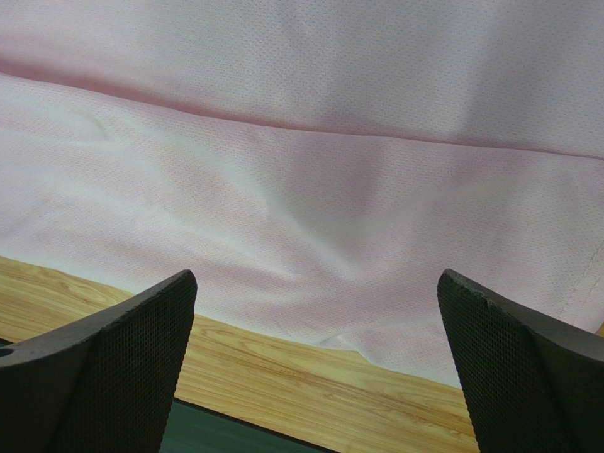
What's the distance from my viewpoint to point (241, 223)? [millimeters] ~200 millimeters
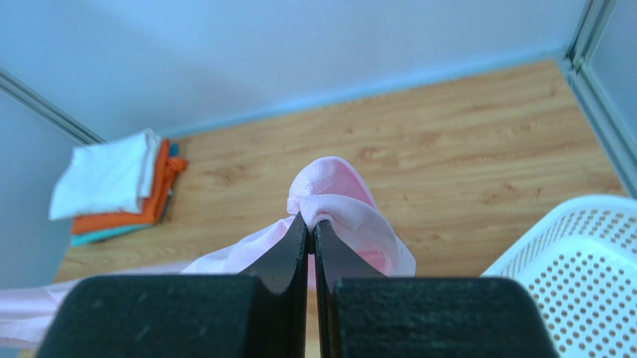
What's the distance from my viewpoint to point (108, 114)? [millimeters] ~815 millimeters
